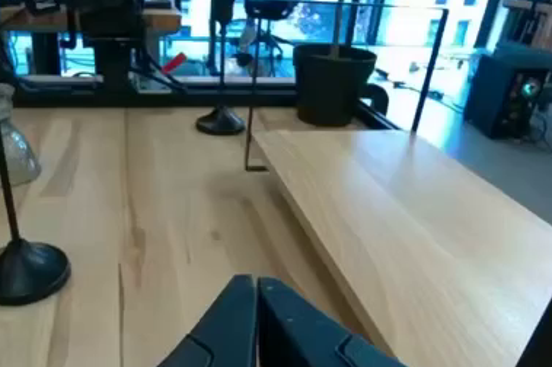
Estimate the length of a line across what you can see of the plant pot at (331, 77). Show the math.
True size ≈ 9.8 cm
Edges: (296, 85), (364, 85)
Size in the image = 364 - 296 = 68 px
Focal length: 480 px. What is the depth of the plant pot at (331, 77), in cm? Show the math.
Depth = focal length * true size / size in the image = 480 * 9.8 / 68 = 69.2 cm
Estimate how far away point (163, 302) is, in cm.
34.6
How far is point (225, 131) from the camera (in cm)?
65.5
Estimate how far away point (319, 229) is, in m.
0.363
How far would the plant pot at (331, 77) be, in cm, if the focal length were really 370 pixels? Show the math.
Depth = focal length * true size / size in the image = 370 * 9.8 / 68 = 53.3 cm
